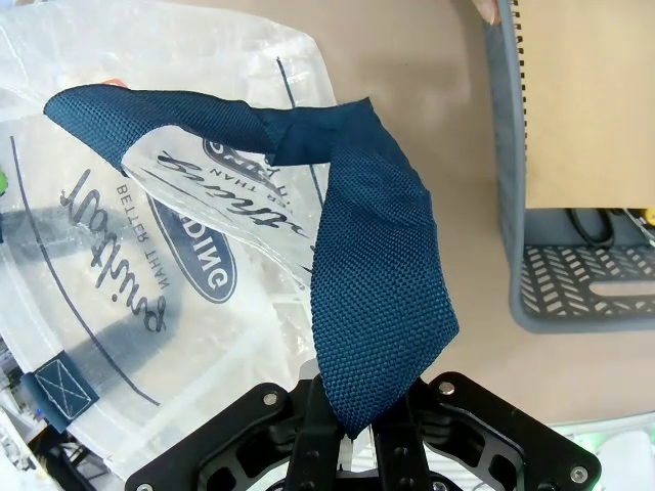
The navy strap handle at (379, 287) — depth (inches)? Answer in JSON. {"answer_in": 4}
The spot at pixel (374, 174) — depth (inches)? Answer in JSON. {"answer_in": 5}
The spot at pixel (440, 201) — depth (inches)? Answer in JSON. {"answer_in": 13}
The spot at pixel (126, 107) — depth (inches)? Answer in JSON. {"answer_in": 4}
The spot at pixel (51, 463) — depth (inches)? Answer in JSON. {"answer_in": 42}
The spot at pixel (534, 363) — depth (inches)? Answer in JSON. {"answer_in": 13}
